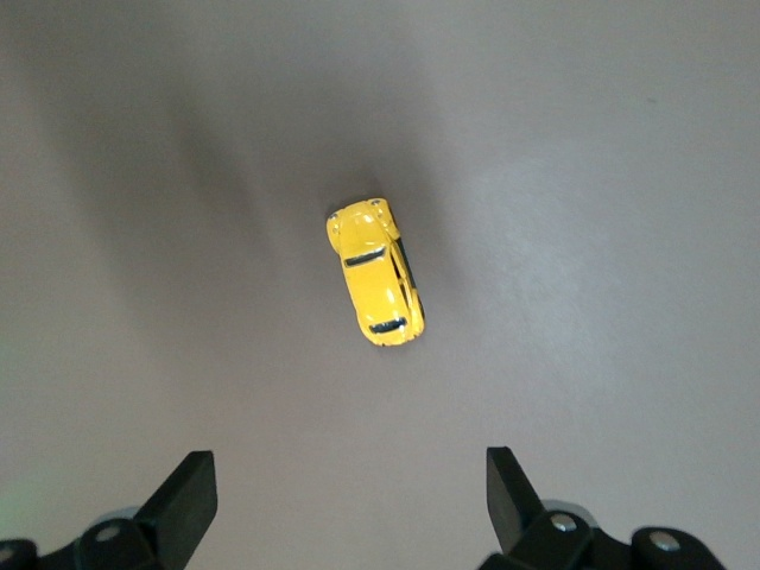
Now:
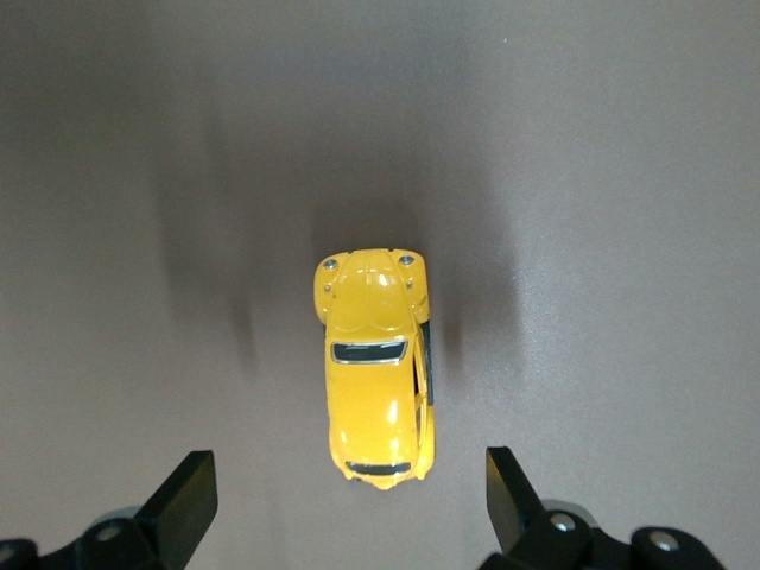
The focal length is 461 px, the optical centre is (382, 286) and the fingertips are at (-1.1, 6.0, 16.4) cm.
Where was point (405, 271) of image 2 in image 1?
[376, 208]
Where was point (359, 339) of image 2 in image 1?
[358, 253]
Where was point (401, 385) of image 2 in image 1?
[387, 271]
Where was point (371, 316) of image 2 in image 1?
[362, 238]
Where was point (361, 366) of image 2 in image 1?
[362, 265]
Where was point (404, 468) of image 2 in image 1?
[403, 321]
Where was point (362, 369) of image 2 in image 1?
[363, 267]
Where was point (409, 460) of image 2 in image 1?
[404, 316]
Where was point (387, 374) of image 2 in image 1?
[377, 266]
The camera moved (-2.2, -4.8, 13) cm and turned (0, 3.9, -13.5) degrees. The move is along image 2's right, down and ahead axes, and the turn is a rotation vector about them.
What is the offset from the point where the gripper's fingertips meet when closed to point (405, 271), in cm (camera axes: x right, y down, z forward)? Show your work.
Same point in image 1: (376, 208)
Lens distortion: small
With the camera's turn undone = (376, 208) rotated by (0, -3.9, 13.5) degrees = (363, 205)
Shift in y = 205 − 271 = -66 px
Pixels from centre = 205 − 286 = -81 px
Depth = (focal length × move down − pixels from centre × move ahead) ÷ shift = (461 × (-4.8) − (-81) × 13) ÷ (-66) = (-2212.8 − (-1053)) ÷ (-66) = -1159.8 ÷ (-66) = 17.6 cm
Right of the camera = (x − centre x) × depth ÷ focal length = (405 − 382) × 17.6 ÷ 461 = 0.9 cm
Down from the camera = (y − centre y) × depth ÷ focal length = (271 − 286) × 17.6 ÷ 461 = -0.6 cm
From the fingertips = (right, down, depth) − fingertips = (0.9, -0.6, 17.6) − (-1.1, 6.0, 16.4) = (2.0, -6.6, 1.2) cm
Between the fingers? no
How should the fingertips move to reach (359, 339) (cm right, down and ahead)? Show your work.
Same point in image 1: (358, 253)
Lens distortion: small
With the camera's turn undone = (358, 253) rotated by (0, -3.9, 13.5) degrees = (335, 244)
Shift in y = 244 − 339 = -95 px
Pixels from centre = 244 − 286 = -42 px
Depth = (focal length × move down − pixels from centre × move ahead) ÷ shift = (461 × (-4.8) − (-42) × 13) ÷ (-95) = (-2212.8 − (-546)) ÷ (-95) = -1666.8 ÷ (-95) = 17.5 cm
Right of the camera = (x − centre x) × depth ÷ focal length = (359 − 382) × 17.5 ÷ 461 = -0.9 cm
Down from the camera = (y − centre y) × depth ÷ focal length = (339 − 286) × 17.5 ÷ 461 = 2.0 cm
From the fingertips = (right, down, depth) − fingertips = (-0.9, 2.0, 17.5) − (-1.1, 6.0, 16.4) = (0.2, -4.0, 1.1) cm
Between the fingers? no
